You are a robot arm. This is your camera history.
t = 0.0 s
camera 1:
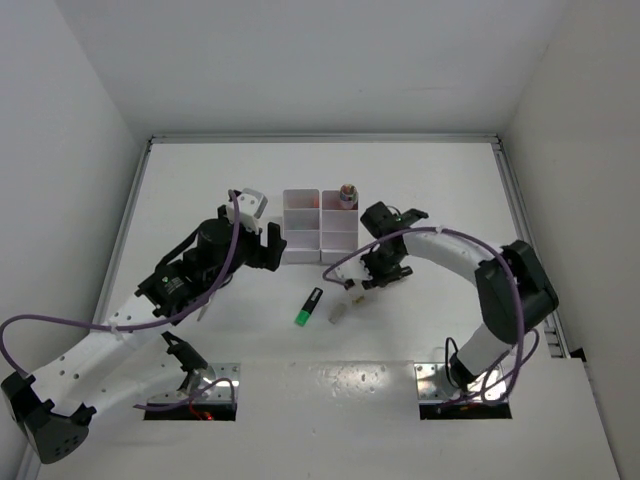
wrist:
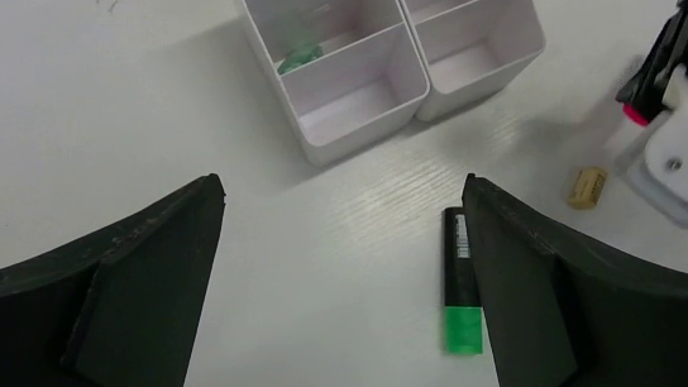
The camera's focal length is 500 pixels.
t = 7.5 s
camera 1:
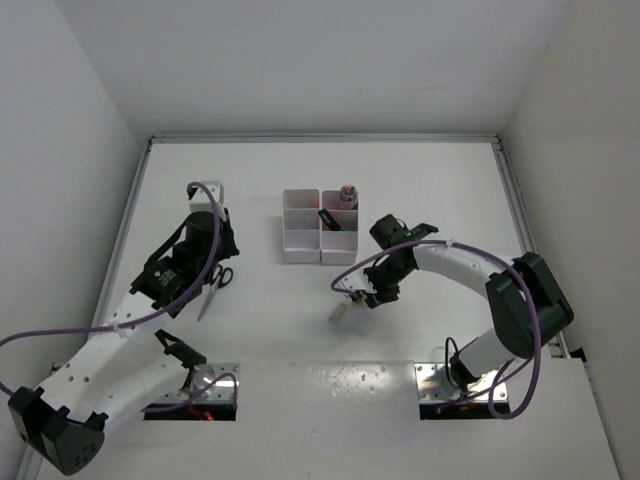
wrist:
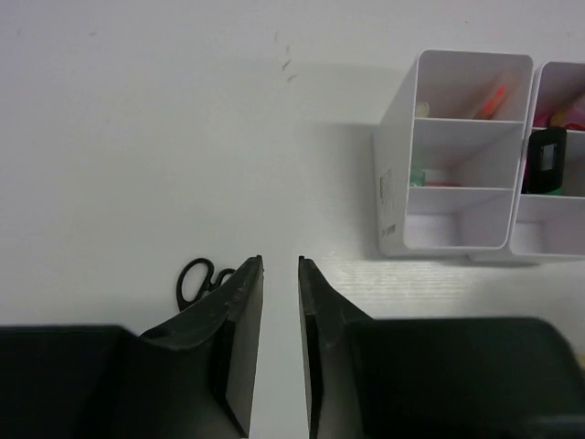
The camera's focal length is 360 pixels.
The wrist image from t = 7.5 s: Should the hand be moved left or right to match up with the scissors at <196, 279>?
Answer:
Left.
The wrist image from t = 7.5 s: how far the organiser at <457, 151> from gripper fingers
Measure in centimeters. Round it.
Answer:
About 27 centimetres.
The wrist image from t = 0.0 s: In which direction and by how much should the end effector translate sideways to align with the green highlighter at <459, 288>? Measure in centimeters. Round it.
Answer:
8 centimetres to the right.
